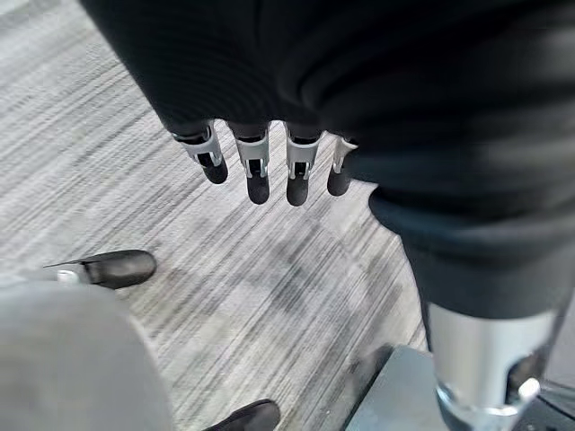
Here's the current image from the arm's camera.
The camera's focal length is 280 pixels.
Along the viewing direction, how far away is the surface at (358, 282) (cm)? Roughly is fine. Around 67 cm
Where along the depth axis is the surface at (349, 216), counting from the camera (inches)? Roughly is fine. Around 27 in
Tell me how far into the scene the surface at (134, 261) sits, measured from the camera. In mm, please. Around 464 mm
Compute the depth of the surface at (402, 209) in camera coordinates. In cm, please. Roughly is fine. Around 6 cm
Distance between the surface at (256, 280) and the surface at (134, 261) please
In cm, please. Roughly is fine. Around 22 cm
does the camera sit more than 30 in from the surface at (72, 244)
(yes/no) No
